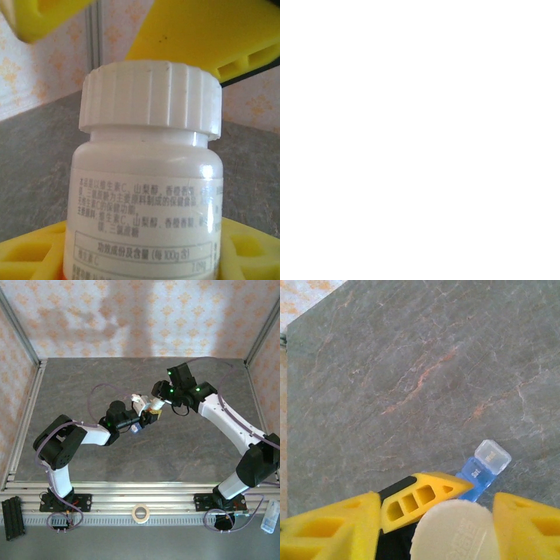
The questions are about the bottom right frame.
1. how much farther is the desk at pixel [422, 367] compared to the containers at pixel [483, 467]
9.6 cm
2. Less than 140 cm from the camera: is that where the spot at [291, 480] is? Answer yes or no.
Yes
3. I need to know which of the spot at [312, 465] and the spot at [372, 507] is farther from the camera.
The spot at [312, 465]
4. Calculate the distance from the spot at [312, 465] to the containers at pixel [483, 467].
42.7 cm
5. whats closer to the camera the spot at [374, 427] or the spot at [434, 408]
The spot at [434, 408]
